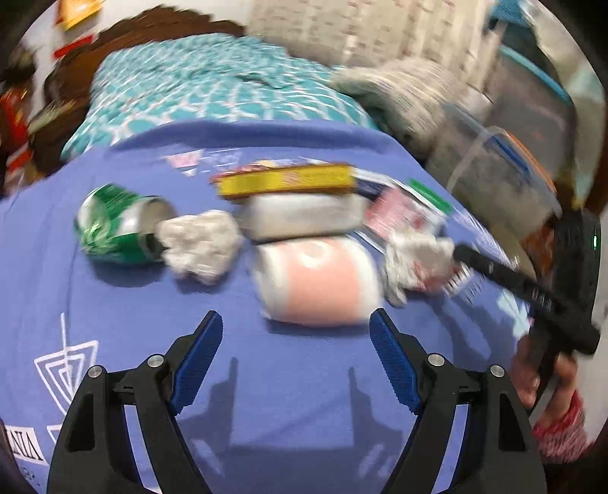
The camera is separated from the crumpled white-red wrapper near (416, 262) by 0.200 m.
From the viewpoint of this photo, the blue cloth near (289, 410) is 0.136 m away.
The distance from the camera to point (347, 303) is 0.161 m.
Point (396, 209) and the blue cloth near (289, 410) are 0.239 m apart.
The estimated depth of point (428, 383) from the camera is 0.061 m.
